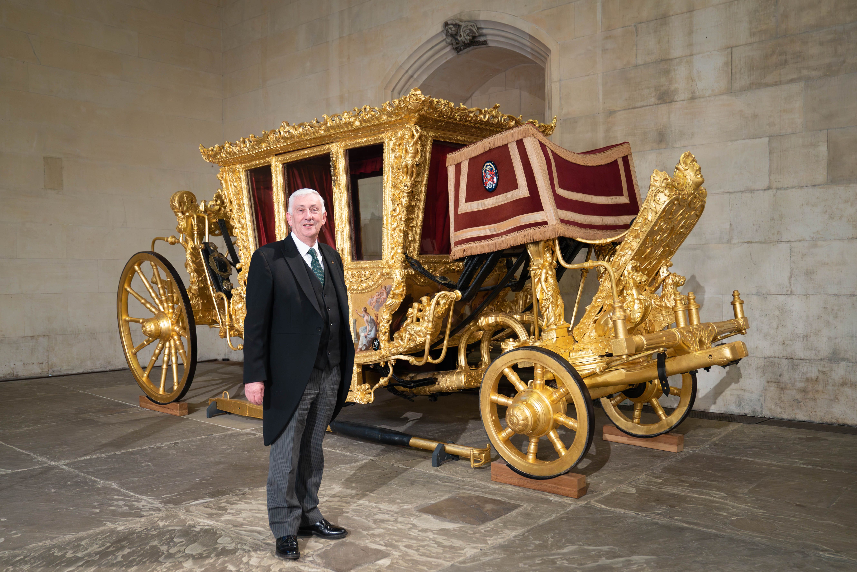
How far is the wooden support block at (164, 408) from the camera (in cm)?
532.0
